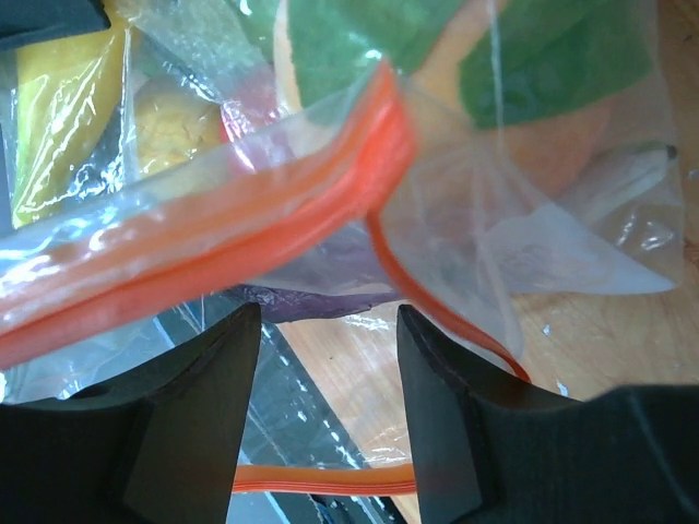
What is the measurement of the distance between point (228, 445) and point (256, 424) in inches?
9.02

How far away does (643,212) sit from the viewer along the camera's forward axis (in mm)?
132

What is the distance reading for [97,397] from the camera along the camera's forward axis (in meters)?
0.069

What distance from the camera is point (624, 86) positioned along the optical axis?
0.405 ft

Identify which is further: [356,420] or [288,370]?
[288,370]

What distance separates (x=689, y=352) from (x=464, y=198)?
0.294 ft

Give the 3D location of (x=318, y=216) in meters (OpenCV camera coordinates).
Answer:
(-0.007, -0.010, 0.101)

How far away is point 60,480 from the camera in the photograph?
0.051 metres

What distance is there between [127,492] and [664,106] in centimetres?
15.7

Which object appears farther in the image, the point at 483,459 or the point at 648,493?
the point at 483,459

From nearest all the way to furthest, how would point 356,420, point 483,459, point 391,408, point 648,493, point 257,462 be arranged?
point 648,493, point 483,459, point 391,408, point 356,420, point 257,462

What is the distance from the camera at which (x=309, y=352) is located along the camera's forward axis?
0.840 ft

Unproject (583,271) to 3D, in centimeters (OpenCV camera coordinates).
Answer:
(8.2, 0.4, 14.5)

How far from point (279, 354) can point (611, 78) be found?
226 mm

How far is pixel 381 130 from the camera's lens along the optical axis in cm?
10.5

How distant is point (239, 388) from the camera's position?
0.398ft

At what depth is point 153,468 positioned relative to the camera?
0.068 meters
